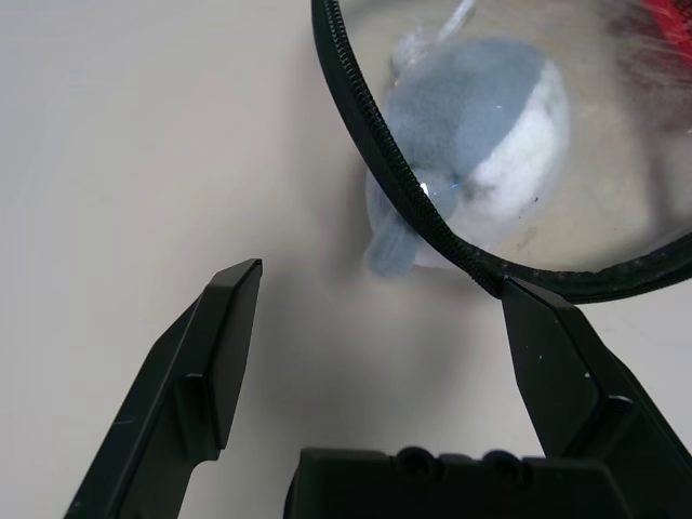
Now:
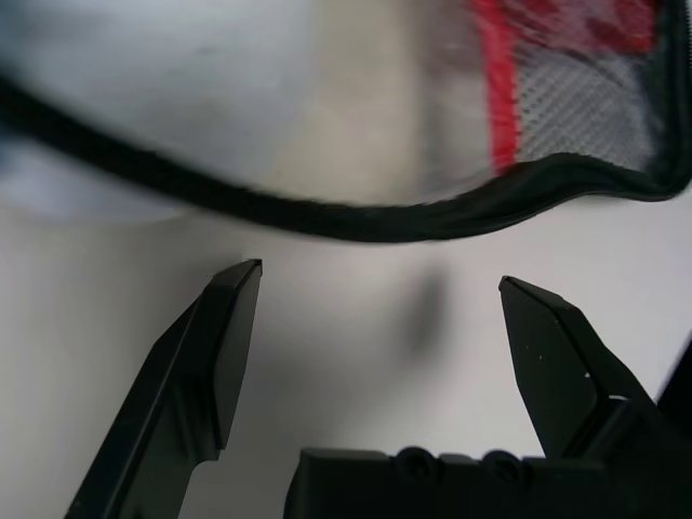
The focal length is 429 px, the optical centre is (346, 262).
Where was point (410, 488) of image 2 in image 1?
on the gripper
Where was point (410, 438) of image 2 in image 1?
hidden
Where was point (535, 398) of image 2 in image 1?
on the gripper
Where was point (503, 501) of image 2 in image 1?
on the gripper
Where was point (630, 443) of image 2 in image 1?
on the gripper
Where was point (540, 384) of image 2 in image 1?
on the gripper
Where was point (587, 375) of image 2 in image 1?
on the gripper
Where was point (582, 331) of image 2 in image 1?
on the gripper
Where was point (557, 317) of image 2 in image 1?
on the gripper
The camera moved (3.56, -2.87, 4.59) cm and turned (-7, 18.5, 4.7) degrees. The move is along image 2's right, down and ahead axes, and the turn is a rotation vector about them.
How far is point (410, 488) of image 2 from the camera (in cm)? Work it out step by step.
Match in image 1: it moves with the camera, so can't triangulate
Estimated depth ~ 5.7 cm
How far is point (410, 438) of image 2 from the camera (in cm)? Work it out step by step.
Match in image 1: hidden, so can't triangulate
Estimated depth ~ 16.1 cm
